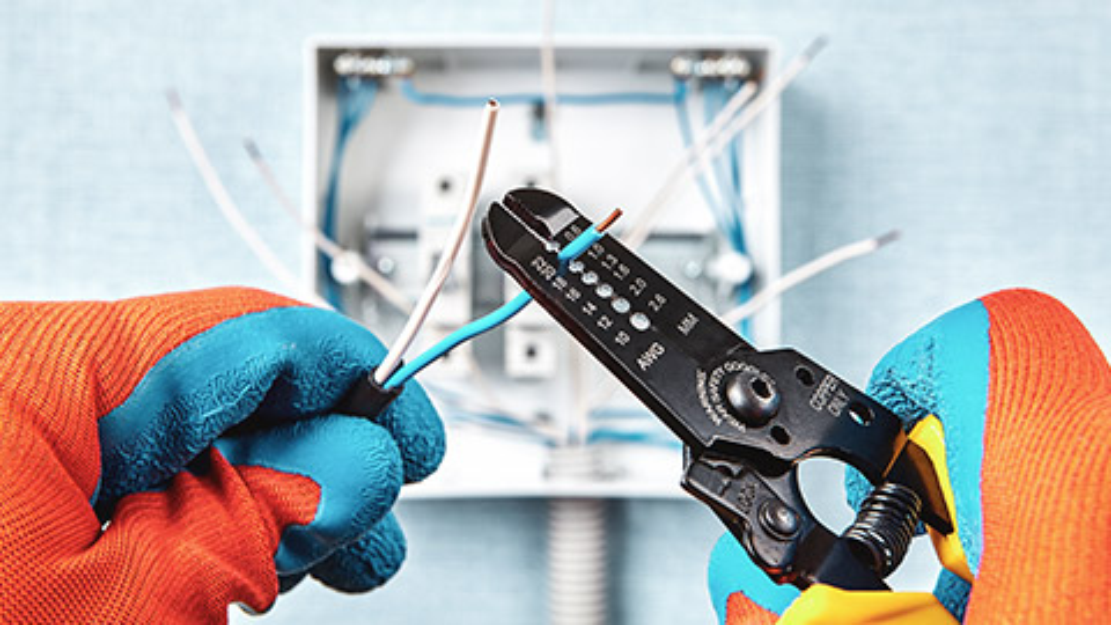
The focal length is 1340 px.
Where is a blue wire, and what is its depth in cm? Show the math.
Position in the image: (535, 98)
Edges: (401, 93), (674, 98)
Size in pixels = √((674 - 401)² + (98 - 93)²) = 273 px
Real size ≈ 10.3 cm
Depth = focal length × real size / size in pixels = 1340 × 10.3 / 273 = 50.6 cm
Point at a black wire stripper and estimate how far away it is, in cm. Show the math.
Position in the image: (727, 403)
Edges: (491, 204), (903, 552)
Size in pixels = √((903 - 491)² + (552 - 204)²) = 539 px
Real size ≈ 10.2 cm
Depth = focal length × real size / size in pixels = 1340 × 10.2 / 539 = 25.4 cm
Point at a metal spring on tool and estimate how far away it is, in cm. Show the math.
Position in the image: (885, 526)
Edges: (871, 568), (899, 484)
Size in pixels = √((899 - 871)² + (568 - 484)²) = 89 px
Real size ≈ 1.6 cm
Depth = focal length × real size / size in pixels = 1340 × 1.6 / 89 = 24.1 cm
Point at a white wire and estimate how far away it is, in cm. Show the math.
Position in the image: (776, 292)
Edges: (591, 396), (896, 230)
Size in pixels = √((896 - 591)² + (396 - 230)²) = 347 px
Real size ≈ 12.9 cm
Depth = focal length × real size / size in pixels = 1340 × 12.9 / 347 = 49.8 cm
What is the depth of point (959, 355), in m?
0.25
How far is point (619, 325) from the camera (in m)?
0.26
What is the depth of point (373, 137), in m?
0.51
